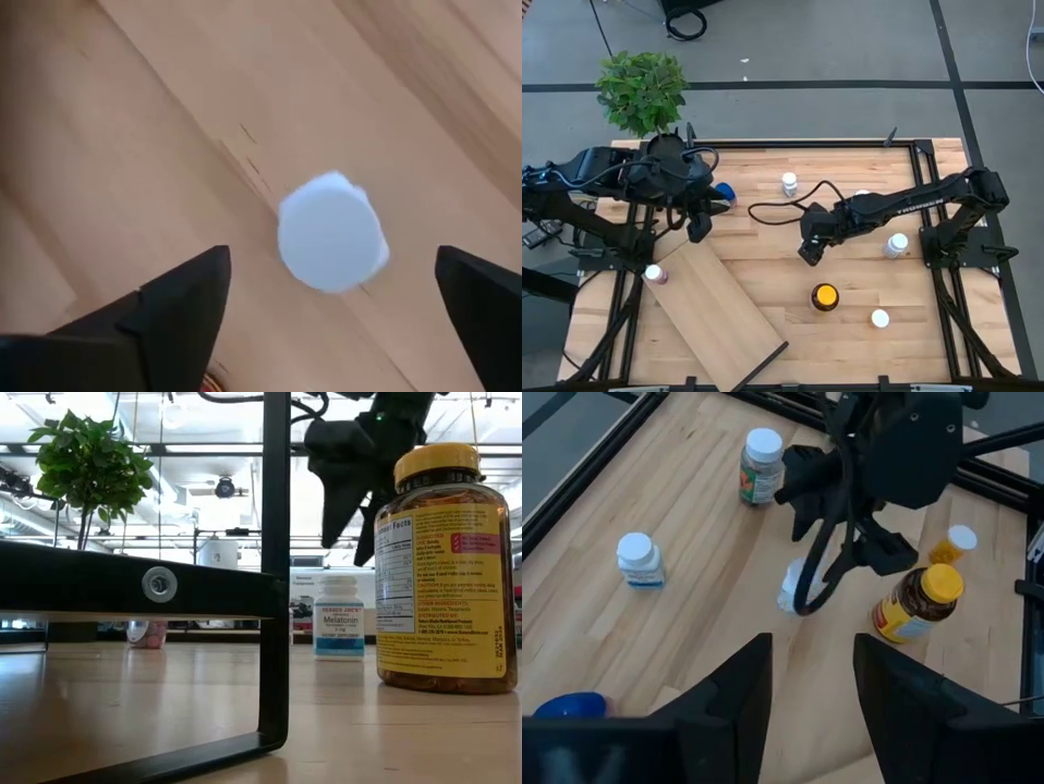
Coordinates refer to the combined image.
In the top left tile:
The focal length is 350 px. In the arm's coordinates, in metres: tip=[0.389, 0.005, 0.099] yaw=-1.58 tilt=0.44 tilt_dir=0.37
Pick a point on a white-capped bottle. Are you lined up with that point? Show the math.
White-capped bottle: at (332, 233)
Going straight down, the gripper lands at: (344, 249)
Gap right in the picture ≈ -0.004 m
Gap up in the picture ≈ 0.006 m
Picture right, in the arm's axes = (cos(yaw), sin(yaw)) = (cos(-1.58), sin(-1.58)) = (-0.009, -1.000)
Picture up, in the arm's axes = (-sin(yaw), cos(yaw)) = (1.000, -0.009)
Move = gap right · picture right + gap up · picture up = -0.004 · (-0.009, -1.000) + 0.006 · (1.000, -0.009) = (0.006, 0.004) m
Target = tip + move = (0.389, 0.005) + (0.006, 0.004) = (0.395, 0.009) m
Distance to move = √(0.006² + 0.004²) = 0.007 m
Lined up (within 0.02 m)? 0.007 < 0.02, so yes
